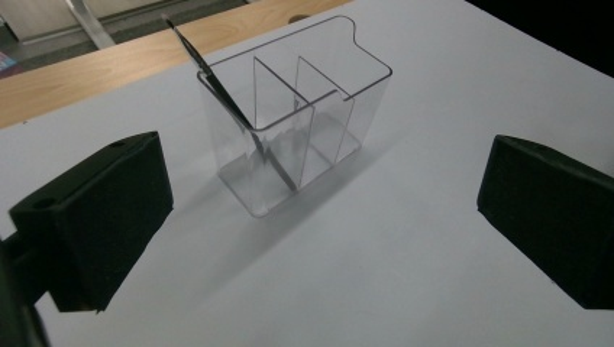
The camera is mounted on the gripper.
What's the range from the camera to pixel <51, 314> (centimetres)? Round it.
~19 centimetres

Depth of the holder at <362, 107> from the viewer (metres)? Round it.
~0.23 metres

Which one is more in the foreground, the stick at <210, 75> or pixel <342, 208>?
the stick at <210, 75>

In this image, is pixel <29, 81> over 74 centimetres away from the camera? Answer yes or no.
no

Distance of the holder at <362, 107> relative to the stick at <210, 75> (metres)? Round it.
~0.11 metres

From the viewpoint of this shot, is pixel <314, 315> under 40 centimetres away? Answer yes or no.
yes

